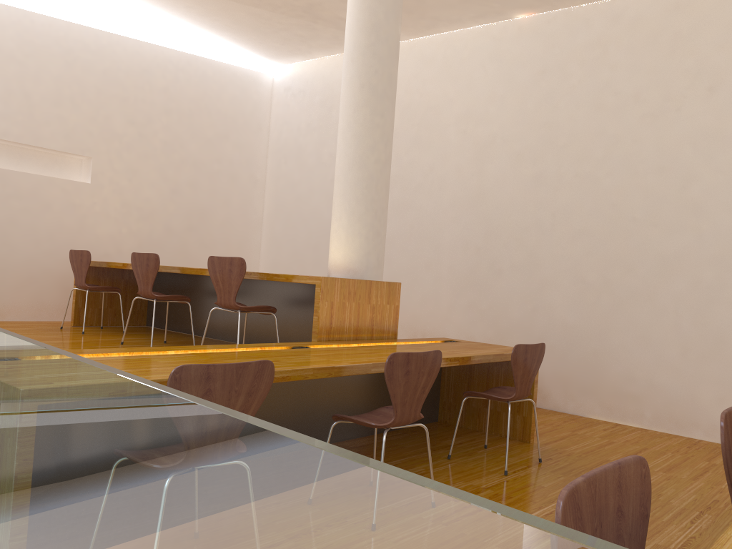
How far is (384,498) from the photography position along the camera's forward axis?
660 mm

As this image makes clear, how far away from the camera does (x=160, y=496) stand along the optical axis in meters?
1.00

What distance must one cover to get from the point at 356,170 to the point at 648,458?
275 centimetres

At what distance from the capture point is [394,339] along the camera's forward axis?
13.7 feet

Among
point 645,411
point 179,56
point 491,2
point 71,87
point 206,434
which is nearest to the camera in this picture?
point 206,434

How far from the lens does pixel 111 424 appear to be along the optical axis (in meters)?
1.14

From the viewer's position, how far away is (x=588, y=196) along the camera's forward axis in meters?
5.28

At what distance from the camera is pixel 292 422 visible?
11.5 ft

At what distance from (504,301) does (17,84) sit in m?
4.86

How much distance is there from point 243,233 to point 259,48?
2180 mm

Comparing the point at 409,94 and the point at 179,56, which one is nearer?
the point at 409,94

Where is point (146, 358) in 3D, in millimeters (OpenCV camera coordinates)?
(-865, 332, 2502)

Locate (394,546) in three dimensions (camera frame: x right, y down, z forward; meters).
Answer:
(0.03, 0.28, 0.65)

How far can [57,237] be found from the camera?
612 cm

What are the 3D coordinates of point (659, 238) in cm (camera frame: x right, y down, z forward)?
(227, -28, 490)

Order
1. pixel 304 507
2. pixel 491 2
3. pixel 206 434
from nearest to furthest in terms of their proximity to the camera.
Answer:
pixel 304 507 → pixel 206 434 → pixel 491 2

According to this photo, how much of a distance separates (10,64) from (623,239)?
5565mm

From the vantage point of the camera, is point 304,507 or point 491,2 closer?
point 304,507

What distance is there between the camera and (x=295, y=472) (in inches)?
30.1

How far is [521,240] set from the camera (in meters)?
5.66

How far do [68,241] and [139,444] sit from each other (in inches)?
227

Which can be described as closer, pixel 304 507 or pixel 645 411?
pixel 304 507

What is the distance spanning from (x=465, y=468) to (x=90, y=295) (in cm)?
402
